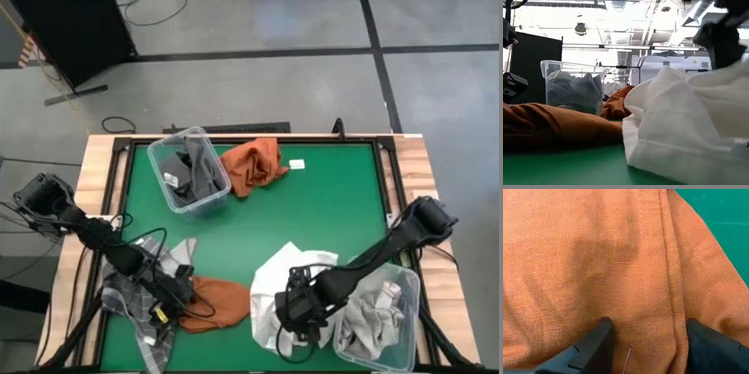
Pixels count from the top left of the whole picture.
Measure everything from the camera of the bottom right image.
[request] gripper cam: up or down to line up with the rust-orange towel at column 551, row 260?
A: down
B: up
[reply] B
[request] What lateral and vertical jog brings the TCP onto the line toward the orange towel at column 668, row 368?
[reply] 1.0 cm right and 1.4 cm down
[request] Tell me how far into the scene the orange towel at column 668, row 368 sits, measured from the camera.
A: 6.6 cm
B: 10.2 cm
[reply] B
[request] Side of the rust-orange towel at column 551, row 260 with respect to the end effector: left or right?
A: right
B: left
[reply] B
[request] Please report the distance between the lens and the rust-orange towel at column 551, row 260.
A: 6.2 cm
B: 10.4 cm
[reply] B
